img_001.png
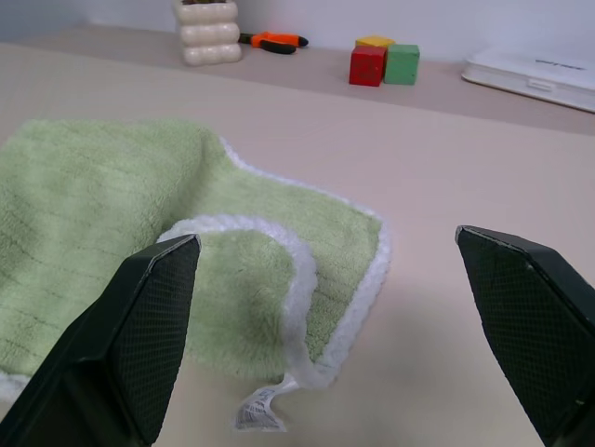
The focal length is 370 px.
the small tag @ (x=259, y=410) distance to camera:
14.0 centimetres
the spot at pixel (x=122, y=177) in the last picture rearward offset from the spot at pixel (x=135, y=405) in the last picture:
12.4 centimetres
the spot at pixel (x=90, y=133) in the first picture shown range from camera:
20.0 centimetres
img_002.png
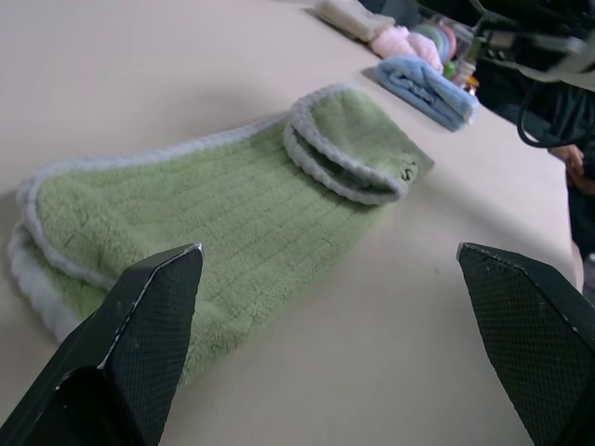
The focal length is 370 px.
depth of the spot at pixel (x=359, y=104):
32.1 centimetres
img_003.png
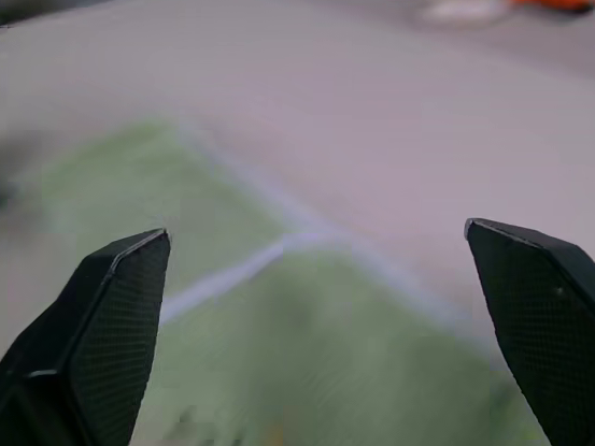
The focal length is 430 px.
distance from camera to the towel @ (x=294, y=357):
16.8 centimetres
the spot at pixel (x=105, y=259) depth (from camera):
7.3 centimetres
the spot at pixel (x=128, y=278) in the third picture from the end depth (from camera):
7.0 centimetres
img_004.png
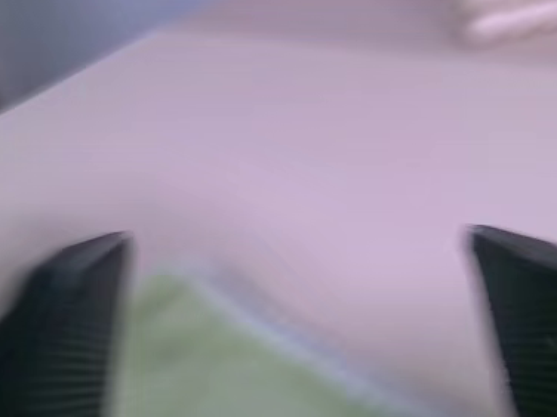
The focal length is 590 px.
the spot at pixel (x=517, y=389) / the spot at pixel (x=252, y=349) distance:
16.6 centimetres
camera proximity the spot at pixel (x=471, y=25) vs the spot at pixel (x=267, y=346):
the spot at pixel (x=267, y=346)
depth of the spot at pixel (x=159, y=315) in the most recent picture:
27.3 centimetres
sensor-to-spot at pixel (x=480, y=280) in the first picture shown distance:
9.1 centimetres
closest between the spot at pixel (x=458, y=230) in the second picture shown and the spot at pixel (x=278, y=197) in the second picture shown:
the spot at pixel (x=278, y=197) in the second picture shown
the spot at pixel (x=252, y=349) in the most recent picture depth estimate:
24.4 centimetres
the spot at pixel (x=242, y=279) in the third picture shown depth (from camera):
19.7 centimetres
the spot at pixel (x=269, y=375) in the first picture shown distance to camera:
14.8 centimetres
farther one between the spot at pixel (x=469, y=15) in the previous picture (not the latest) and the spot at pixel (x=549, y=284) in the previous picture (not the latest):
the spot at pixel (x=469, y=15) in the previous picture (not the latest)
